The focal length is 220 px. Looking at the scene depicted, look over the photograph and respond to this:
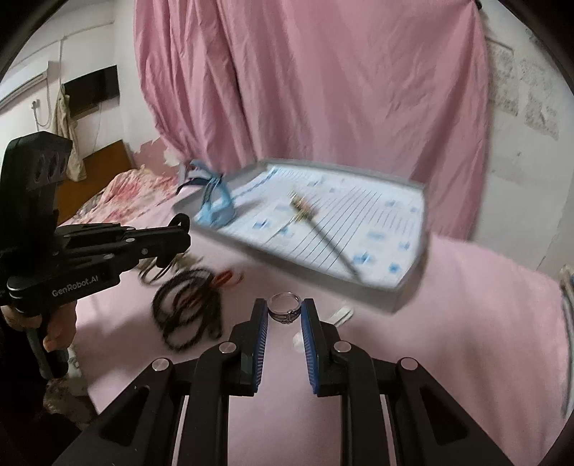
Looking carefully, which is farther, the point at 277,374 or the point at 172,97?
the point at 172,97

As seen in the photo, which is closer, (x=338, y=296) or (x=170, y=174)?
(x=338, y=296)

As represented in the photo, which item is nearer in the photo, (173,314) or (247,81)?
(173,314)

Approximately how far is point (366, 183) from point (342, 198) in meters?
0.067

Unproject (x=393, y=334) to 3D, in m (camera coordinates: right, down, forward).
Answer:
(0.092, 0.070, 0.158)

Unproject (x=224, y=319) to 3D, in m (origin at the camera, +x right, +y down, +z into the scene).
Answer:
(-0.055, 0.065, 0.193)

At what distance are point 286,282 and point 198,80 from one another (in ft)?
3.100

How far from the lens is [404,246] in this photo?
0.239m

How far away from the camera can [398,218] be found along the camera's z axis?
285 mm

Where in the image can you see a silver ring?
[284,307]

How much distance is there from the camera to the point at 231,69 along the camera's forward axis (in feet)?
2.135

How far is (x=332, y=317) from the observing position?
181 millimetres

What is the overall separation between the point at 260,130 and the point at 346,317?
2.667 feet

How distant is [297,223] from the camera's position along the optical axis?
0.296m

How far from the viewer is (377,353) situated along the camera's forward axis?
149 mm

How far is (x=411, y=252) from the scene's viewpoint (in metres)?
0.229

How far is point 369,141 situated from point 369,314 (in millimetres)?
679

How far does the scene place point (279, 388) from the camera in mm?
138
